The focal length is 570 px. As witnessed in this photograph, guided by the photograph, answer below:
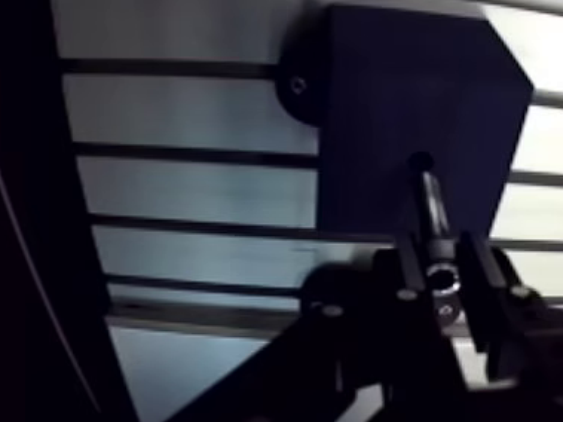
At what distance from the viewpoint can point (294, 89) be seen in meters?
0.256

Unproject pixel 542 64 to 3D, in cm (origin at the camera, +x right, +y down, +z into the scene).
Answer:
(12.6, -7.1, 25.0)

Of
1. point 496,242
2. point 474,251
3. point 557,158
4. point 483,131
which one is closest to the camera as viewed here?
point 474,251

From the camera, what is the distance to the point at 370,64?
19.4cm

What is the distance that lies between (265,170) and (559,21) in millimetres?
168

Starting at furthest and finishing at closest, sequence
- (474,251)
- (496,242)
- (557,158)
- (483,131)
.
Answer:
(496,242) → (557,158) → (483,131) → (474,251)

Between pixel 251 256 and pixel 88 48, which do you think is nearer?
pixel 88 48

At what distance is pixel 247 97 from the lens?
27.5cm

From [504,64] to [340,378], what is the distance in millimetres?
138

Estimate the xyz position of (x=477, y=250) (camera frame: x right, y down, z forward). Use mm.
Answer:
(56, 11, 156)

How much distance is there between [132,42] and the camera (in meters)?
0.258

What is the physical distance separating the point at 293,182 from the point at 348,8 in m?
0.102

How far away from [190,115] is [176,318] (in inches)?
6.02

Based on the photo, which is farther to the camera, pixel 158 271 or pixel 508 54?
pixel 158 271

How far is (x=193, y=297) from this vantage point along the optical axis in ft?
1.209

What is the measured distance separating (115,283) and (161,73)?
0.516 feet

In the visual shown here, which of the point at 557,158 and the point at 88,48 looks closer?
the point at 88,48

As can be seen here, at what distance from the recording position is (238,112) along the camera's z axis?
0.919 feet

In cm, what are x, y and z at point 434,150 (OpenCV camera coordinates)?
(5.7, -2.2, 20.6)

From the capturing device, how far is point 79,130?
290 mm

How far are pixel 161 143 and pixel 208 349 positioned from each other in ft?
0.516

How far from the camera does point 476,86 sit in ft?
0.620

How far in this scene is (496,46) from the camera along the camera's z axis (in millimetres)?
214
